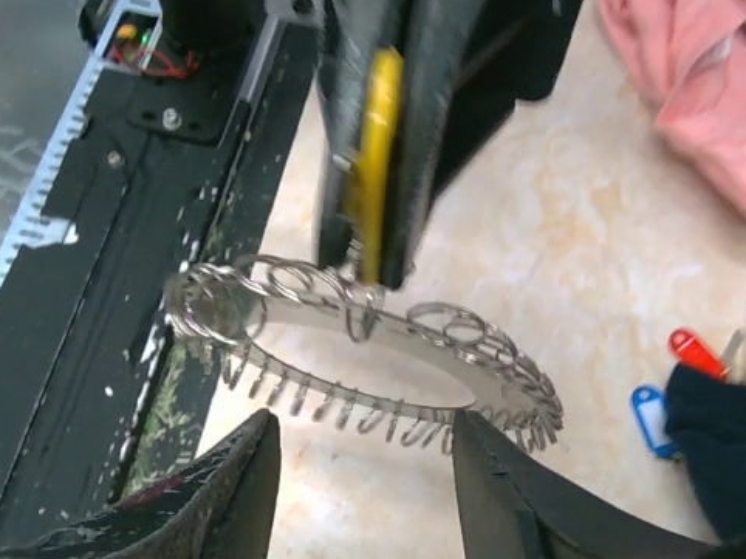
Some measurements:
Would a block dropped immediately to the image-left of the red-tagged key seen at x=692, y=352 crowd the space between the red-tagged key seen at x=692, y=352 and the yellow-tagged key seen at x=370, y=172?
Yes
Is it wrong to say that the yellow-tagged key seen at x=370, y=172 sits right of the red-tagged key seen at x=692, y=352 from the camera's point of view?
Yes
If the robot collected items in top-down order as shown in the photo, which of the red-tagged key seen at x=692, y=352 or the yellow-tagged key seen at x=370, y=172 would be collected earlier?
The yellow-tagged key
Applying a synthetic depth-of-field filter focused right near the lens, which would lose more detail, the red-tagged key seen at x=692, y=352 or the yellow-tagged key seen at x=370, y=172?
The red-tagged key
